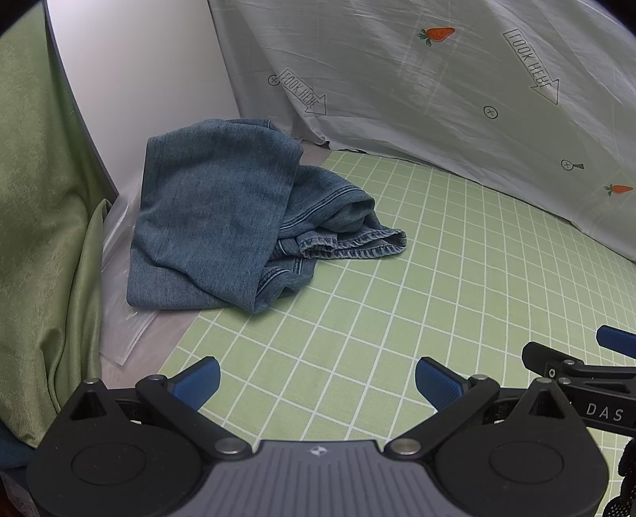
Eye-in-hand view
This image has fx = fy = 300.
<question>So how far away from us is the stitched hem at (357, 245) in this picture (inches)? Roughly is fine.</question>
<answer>roughly 16 inches</answer>
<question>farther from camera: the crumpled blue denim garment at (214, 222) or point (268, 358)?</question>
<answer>the crumpled blue denim garment at (214, 222)</answer>
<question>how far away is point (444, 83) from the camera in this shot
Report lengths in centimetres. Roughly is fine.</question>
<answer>roughly 44 centimetres</answer>
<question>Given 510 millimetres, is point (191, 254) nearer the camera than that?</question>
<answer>yes</answer>
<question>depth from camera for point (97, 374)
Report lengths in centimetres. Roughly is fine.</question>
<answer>roughly 29 centimetres</answer>
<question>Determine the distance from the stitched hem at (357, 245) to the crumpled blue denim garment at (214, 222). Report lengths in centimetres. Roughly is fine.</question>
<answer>roughly 21 centimetres</answer>
